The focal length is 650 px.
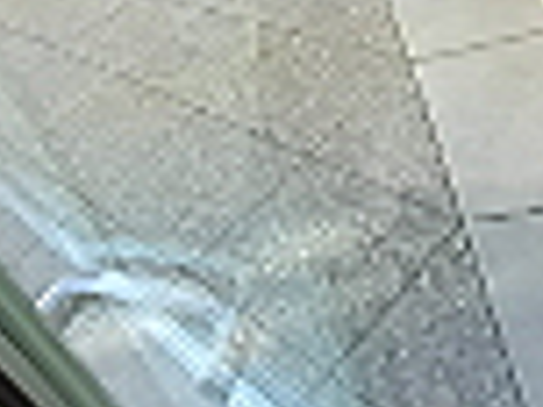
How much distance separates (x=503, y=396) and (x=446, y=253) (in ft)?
0.990

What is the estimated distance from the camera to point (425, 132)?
1.562m

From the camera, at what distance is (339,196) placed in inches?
51.41

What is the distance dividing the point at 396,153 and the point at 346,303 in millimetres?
435

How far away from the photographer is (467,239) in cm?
135.9

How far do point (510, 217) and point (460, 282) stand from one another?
194 millimetres

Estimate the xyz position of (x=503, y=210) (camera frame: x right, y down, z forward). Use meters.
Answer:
(0.491, 0.014, 1.385)

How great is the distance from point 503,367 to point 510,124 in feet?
2.050

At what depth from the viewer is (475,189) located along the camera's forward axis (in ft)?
4.729

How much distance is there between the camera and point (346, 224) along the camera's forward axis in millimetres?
1288

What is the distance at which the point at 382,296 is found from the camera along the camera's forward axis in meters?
1.250

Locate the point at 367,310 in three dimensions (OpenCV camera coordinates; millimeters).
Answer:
(179, 199, 1223)

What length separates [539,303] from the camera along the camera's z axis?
1226 mm

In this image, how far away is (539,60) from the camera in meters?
1.682

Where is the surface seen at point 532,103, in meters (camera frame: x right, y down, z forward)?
(0.633, -0.245, 1.572)

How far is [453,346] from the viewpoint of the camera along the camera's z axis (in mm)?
1213
